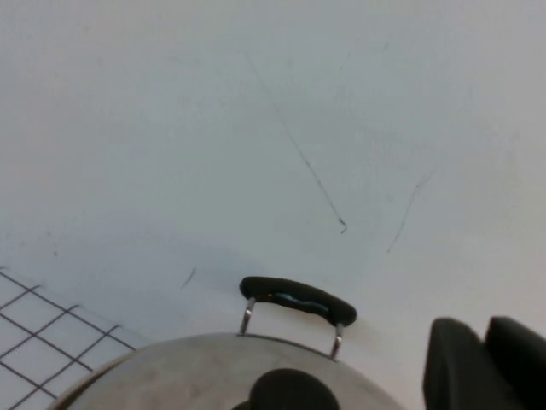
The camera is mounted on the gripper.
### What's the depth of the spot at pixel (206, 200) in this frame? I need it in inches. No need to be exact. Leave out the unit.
15

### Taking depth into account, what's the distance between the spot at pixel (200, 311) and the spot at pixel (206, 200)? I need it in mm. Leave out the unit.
112

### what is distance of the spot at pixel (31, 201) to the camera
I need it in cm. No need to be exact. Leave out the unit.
46

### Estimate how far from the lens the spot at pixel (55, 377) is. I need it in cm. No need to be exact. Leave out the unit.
45

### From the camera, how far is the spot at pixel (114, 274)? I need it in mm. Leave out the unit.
463

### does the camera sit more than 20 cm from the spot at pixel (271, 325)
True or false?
True

